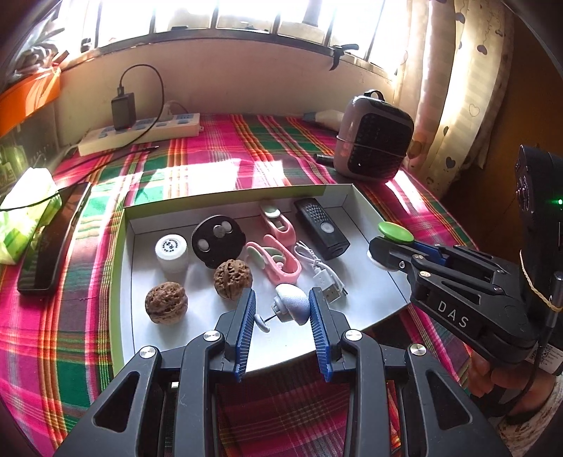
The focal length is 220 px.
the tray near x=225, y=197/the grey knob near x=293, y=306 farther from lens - the tray
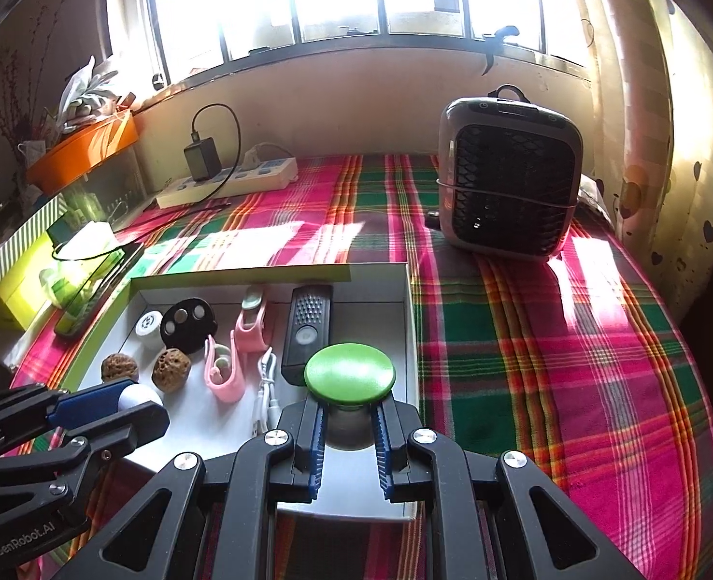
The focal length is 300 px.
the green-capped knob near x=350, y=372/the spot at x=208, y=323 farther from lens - the spot at x=208, y=323
